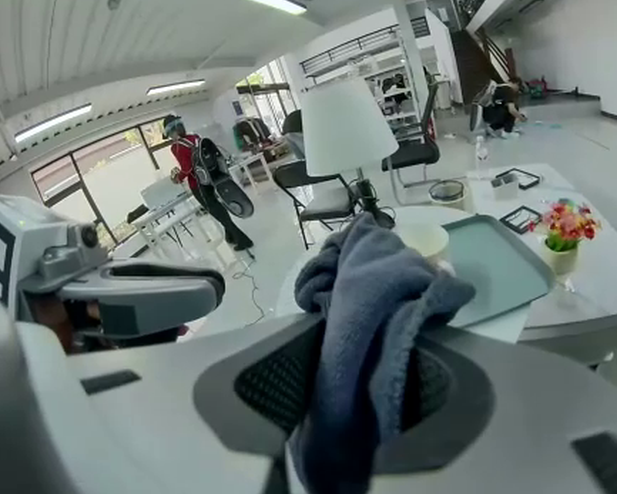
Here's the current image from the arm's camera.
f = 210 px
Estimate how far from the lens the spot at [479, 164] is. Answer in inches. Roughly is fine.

I'd estimate 32 in.

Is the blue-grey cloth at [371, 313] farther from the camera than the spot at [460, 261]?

No.

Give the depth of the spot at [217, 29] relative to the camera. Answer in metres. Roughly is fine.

Approximately 2.01 m.

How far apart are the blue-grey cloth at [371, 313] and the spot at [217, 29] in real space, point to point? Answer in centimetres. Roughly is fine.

I get 381 cm.

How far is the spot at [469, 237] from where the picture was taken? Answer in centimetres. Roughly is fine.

The depth is 36 cm.

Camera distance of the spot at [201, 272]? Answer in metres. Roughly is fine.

It's about 0.15 m away.

